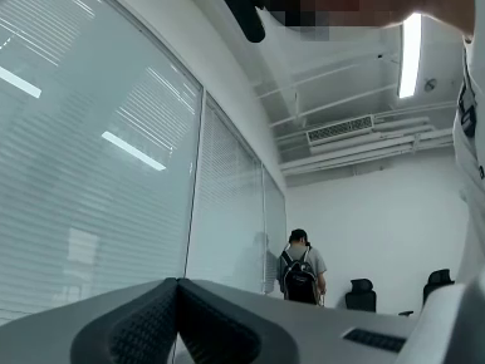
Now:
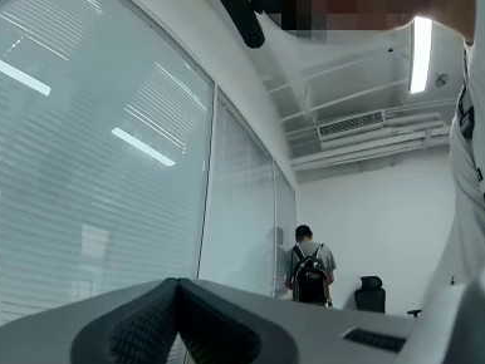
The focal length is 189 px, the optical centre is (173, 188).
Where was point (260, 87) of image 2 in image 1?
[250, 92]
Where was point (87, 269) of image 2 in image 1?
[75, 274]
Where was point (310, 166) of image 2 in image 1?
[300, 170]
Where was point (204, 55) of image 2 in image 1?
[194, 61]
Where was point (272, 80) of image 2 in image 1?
[261, 86]
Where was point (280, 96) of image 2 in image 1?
[270, 101]
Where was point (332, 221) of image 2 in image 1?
[322, 225]
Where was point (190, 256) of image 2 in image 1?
[177, 262]
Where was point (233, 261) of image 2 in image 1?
[222, 265]
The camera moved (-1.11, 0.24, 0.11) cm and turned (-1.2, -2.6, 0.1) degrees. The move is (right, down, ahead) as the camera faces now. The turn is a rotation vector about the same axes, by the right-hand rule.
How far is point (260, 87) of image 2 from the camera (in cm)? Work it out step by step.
Same point in image 1: (250, 92)
Lens distortion: too large to triangulate
Depth by eye ≈ 188.1 cm
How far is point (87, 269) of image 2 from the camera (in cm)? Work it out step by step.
Same point in image 1: (75, 274)
Lens distortion: too large to triangulate
Depth by eye ≈ 46.2 cm
